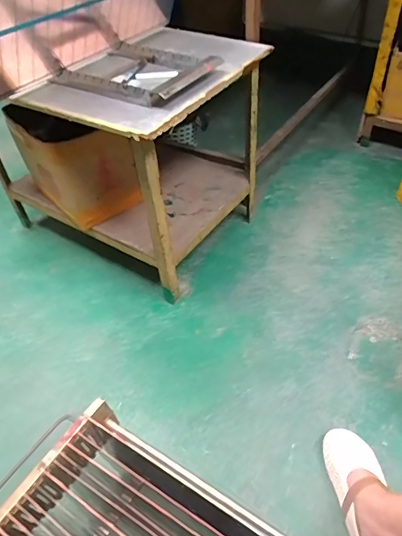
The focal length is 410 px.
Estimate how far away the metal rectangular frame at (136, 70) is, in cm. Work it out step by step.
Endpoints: (51, 82), (221, 59)
True size ≈ 33.5 cm
Size in pixels = √((221 − 51)² + (82 − 59)²) = 172 px
Depth = focal length × true size / size in pixels = 410 × 33.5 / 172 = 79.9 cm
